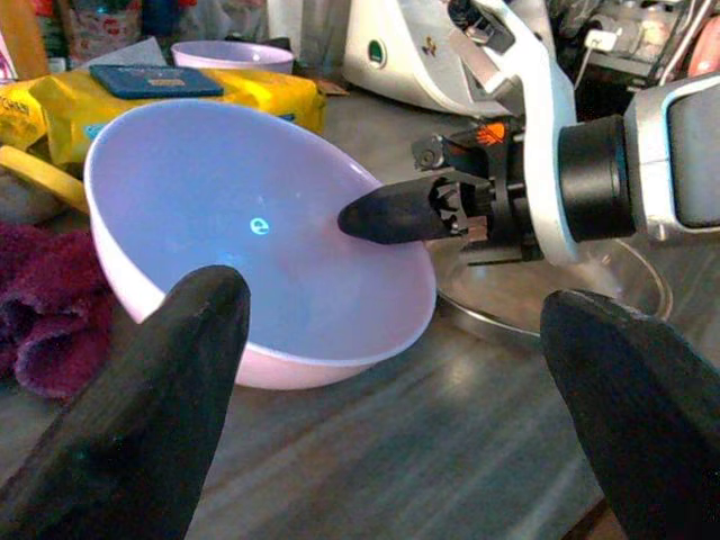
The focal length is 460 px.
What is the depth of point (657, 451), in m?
0.07
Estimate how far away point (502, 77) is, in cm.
18.8
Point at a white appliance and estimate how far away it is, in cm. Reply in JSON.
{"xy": [401, 56], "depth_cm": 58.2}
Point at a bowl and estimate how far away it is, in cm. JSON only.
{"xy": [196, 182], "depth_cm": 21.6}
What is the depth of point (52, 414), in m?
0.17
